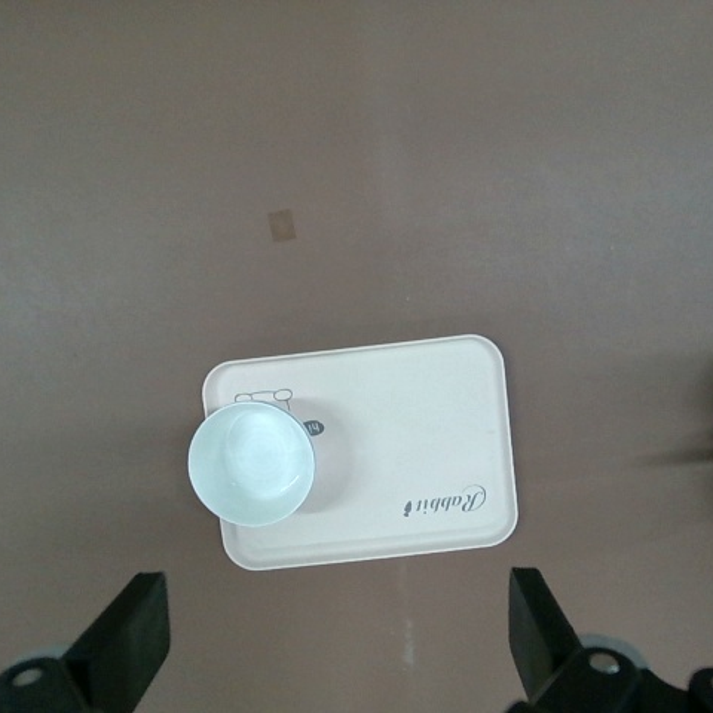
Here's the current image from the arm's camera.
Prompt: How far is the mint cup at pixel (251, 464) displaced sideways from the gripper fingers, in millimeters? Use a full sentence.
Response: For the fingers to line up with the mint cup at pixel (251, 464), the hand should shift 117 mm to the left.

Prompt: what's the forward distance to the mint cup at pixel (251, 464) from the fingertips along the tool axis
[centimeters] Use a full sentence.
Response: Looking down the gripper's axis, the fingertips are behind the mint cup at pixel (251, 464) by 41.0 cm.

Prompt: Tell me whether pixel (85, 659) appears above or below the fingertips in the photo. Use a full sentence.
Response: Pixel (85, 659) appears below the fingertips in the photo.

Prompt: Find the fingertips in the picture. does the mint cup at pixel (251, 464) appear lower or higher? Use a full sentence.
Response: In the picture, the mint cup at pixel (251, 464) appears higher than the fingertips.

